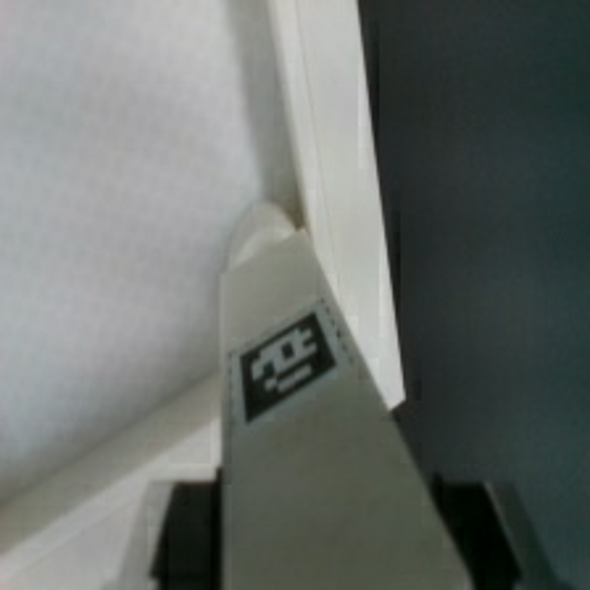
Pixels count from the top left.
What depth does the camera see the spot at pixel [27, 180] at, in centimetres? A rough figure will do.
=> 16 centimetres, roughly.
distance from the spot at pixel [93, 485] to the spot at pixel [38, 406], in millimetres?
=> I'd say 32 millimetres.
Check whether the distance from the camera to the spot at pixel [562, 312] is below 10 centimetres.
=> No
